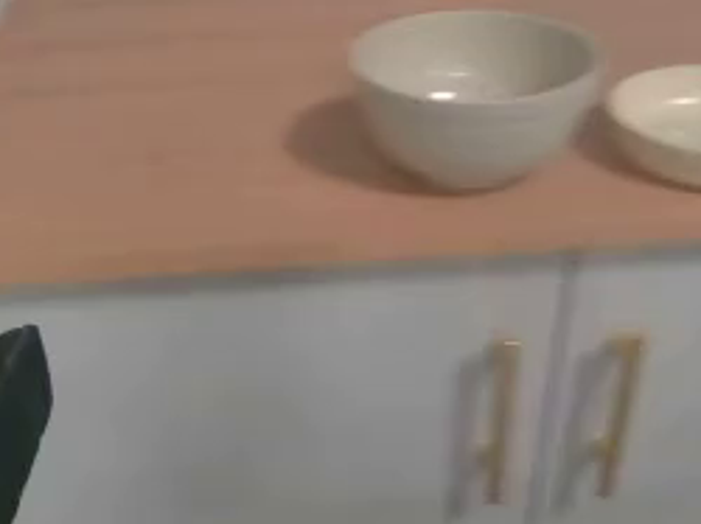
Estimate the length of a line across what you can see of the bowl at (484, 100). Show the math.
Real span ≈ 12.9 cm
Edges: (360, 100), (595, 100)
Span in pixels = 595 − 360 = 235 px
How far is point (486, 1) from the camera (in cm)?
82.4
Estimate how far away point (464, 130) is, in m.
0.49
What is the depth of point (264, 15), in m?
0.80
